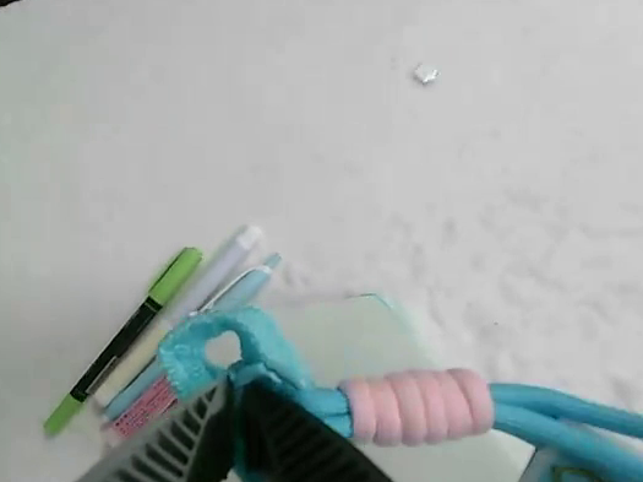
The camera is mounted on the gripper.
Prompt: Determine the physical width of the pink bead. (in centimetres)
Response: about 1.6 cm

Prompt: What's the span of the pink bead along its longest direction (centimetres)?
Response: about 3.1 cm

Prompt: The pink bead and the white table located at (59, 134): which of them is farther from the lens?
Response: the white table

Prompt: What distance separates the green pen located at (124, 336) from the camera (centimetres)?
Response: about 31.6 cm

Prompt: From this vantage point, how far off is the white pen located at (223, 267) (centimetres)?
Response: about 31.9 cm

